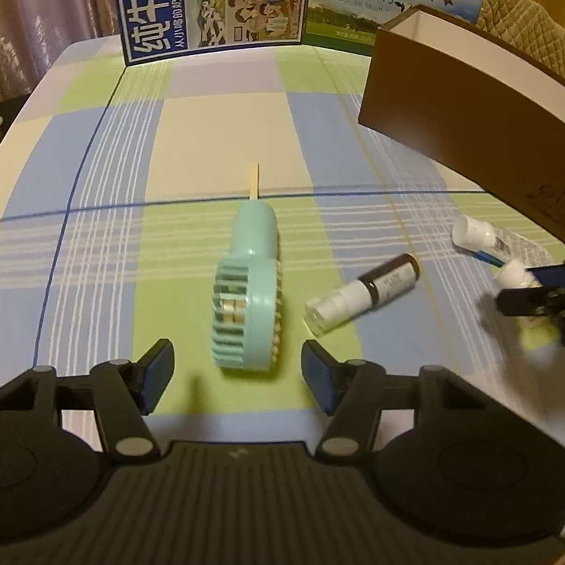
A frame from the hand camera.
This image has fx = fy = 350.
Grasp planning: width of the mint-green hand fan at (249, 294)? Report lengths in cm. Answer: 3.2 centimeters
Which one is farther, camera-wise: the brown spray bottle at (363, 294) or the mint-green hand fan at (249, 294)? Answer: The brown spray bottle, I'd say.
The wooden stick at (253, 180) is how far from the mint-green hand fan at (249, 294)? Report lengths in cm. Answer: About 15.6 centimeters apart.
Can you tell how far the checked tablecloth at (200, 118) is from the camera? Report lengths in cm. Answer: Roughly 35.5 centimeters.
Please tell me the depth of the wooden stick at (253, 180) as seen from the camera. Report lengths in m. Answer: Somewhere near 0.298 meters.
